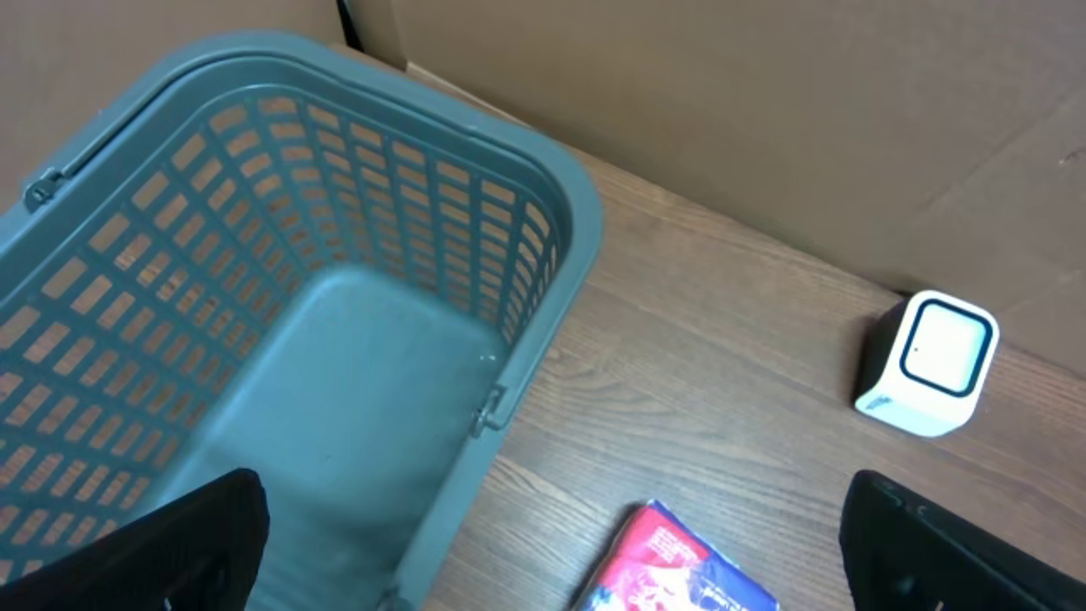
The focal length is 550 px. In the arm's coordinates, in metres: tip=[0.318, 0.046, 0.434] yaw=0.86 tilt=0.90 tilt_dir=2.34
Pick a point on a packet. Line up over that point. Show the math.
Packet: pixel (679, 569)
Where the gripper would land: (488, 553)
Error right in the image ~ 0.156 m
Error up in the image ~ -0.012 m
Image right, in the arm's axes = (cos(yaw), sin(yaw)) = (cos(0.86), sin(0.86)) = (0.652, 0.758)
Image up, in the arm's axes = (-sin(yaw), cos(yaw)) = (-0.758, 0.652)
Move = error right * image right + error up * image up = 0.156 * (0.652, 0.758) + (-0.012) * (-0.758, 0.652) = (0.111, 0.110) m
New position = tip + move = (0.318, 0.046) + (0.111, 0.110) = (0.429, 0.156) m
Distance to move = sqrt(0.111**2 + 0.110**2) = 0.156 m
Lined up before moving (within 0.02 m)? 0.156 >= 0.02, so no
